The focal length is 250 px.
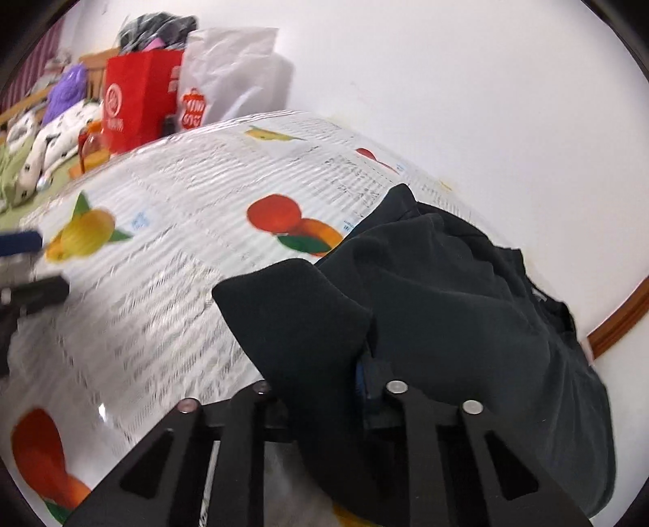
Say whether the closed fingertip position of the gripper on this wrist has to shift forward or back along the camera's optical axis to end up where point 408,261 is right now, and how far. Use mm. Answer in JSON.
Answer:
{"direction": "forward", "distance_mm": 73}

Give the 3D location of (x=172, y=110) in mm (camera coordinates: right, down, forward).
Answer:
(-360, -391, 410)

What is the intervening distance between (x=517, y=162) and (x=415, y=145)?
8.24 inches

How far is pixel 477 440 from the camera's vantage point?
0.163ft

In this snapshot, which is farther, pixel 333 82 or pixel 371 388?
pixel 333 82

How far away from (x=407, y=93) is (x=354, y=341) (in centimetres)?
47.1

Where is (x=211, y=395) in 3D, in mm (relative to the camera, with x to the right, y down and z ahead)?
(-54, 56, 100)

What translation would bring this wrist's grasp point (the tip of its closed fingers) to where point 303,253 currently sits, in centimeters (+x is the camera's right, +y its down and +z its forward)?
(-1.8, -5.3, 5.7)

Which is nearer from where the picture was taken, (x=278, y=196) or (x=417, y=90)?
(x=278, y=196)

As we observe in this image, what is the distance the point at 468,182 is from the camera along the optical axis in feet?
1.33

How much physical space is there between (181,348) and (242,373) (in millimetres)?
34

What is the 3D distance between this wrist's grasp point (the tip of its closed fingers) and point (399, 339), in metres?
0.05

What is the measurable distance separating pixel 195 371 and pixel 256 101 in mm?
526

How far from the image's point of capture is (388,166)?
417mm

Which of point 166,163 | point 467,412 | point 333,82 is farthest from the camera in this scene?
point 333,82

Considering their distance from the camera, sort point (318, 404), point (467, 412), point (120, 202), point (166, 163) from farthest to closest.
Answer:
point (166, 163) → point (120, 202) → point (318, 404) → point (467, 412)

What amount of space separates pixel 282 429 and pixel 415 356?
0.10 metres

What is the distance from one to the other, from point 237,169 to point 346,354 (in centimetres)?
22.0

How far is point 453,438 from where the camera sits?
6.1cm

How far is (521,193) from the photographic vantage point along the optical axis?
360 millimetres

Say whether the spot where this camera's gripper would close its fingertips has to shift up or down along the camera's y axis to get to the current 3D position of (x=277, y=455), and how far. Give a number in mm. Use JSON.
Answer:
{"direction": "down", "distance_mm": 46}

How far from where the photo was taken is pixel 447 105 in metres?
0.34

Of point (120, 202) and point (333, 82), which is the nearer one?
point (120, 202)

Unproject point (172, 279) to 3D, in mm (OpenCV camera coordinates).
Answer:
(-91, 2, 129)

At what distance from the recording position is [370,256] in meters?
0.18

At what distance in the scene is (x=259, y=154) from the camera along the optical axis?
0.27 m

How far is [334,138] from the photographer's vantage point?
0.41 meters
